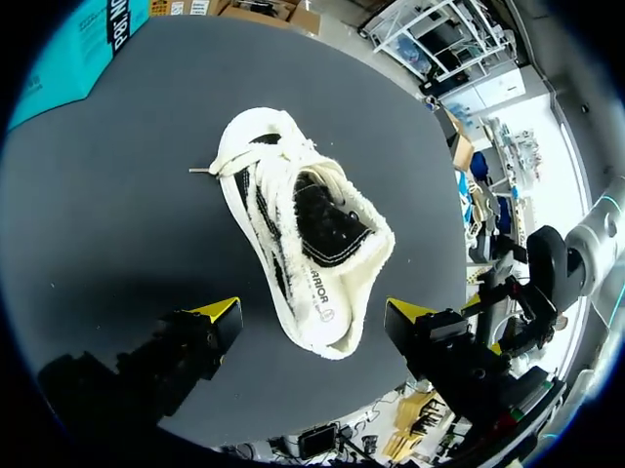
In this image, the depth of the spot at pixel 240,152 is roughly 0.15 m.
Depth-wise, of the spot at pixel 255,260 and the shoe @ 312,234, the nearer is the shoe @ 312,234.
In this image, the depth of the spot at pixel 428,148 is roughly 0.43 m.
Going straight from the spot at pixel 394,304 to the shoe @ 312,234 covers 0.06 m.
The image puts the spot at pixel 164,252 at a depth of 0.15 m.
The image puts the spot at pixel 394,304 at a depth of 0.10 m.
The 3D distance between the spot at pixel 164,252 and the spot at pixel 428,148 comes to 0.55 m.
